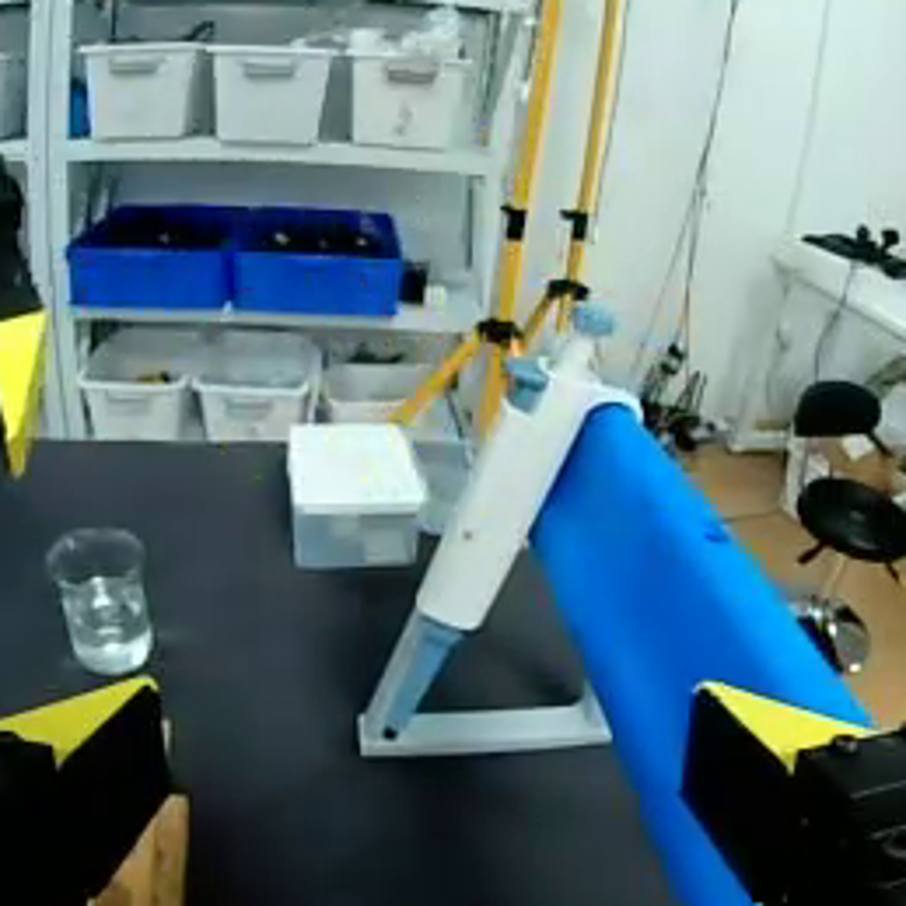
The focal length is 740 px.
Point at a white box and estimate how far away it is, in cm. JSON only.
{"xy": [355, 491], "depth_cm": 58.4}
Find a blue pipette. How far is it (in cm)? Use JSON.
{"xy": [659, 666], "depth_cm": 20.0}
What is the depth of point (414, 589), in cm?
58.1
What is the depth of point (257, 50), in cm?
145.8
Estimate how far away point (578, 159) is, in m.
2.24
